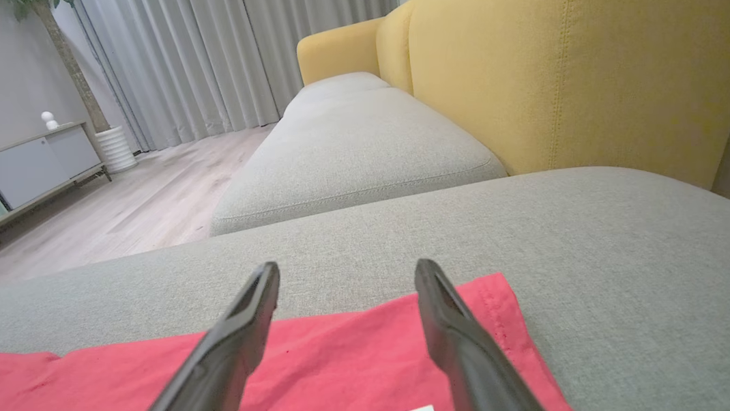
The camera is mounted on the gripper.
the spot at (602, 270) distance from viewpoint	240 millimeters
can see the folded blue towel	NO
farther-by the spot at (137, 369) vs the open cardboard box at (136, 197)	not in this picture
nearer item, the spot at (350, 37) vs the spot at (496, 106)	the spot at (496, 106)
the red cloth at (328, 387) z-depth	168 millimeters
